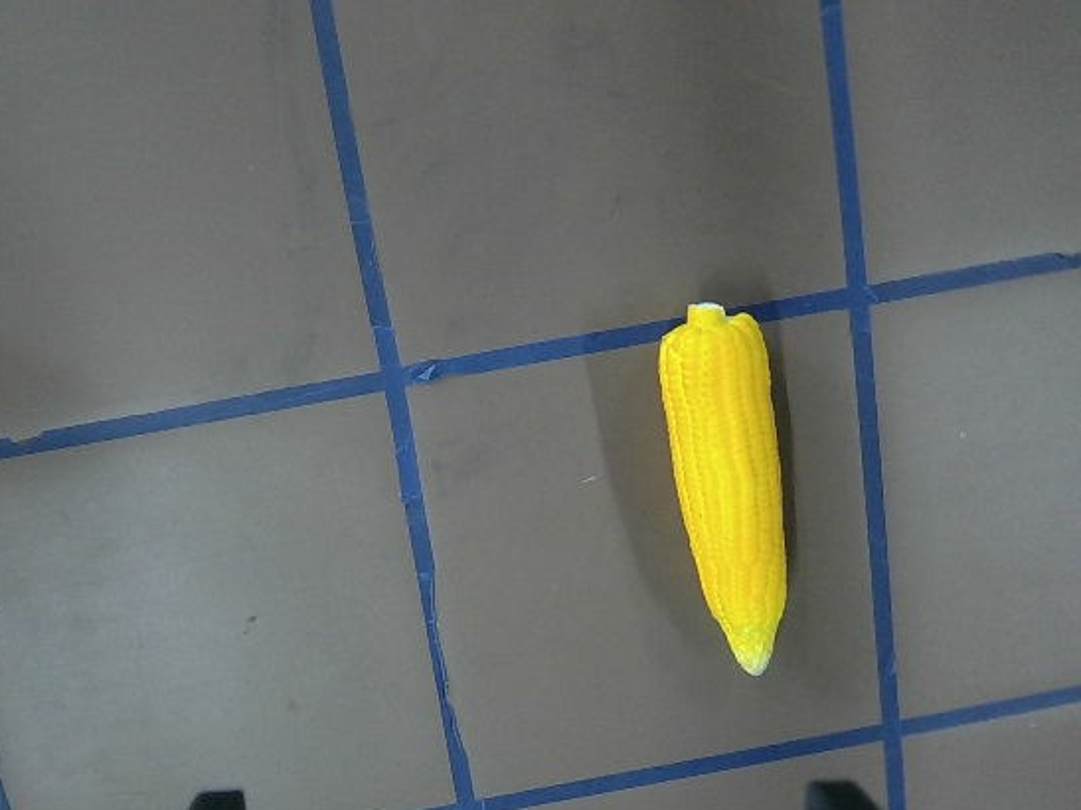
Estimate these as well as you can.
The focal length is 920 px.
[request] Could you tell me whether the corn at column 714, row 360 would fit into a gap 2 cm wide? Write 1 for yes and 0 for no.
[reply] 0
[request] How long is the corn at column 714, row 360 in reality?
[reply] 18.8 cm
